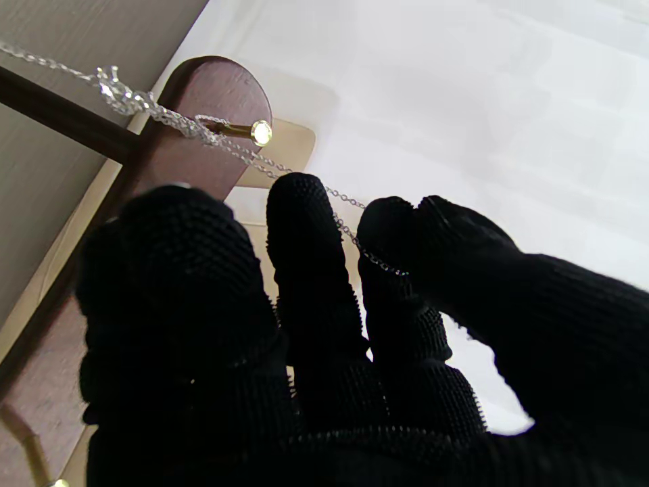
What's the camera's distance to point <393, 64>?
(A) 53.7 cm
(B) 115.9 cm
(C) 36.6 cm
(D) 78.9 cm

C

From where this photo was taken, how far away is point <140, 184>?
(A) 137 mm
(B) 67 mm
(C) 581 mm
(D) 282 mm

A

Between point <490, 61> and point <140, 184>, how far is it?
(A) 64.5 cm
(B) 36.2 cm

B

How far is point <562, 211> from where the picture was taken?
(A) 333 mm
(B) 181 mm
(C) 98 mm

A

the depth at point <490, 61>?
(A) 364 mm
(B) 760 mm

A

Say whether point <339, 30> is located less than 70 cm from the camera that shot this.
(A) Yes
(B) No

A

